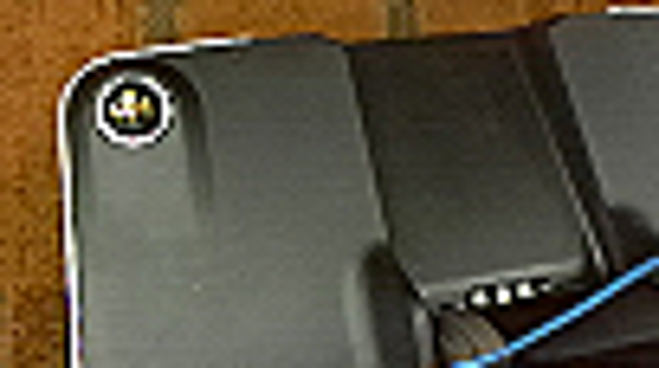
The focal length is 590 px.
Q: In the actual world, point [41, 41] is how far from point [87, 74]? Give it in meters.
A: 0.333 m
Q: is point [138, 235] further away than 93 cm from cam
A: no
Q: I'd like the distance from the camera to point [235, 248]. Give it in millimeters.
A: 427 mm
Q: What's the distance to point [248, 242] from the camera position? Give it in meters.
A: 0.430 m
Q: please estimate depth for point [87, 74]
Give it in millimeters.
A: 444 mm
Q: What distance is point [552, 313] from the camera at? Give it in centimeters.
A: 39.0 cm
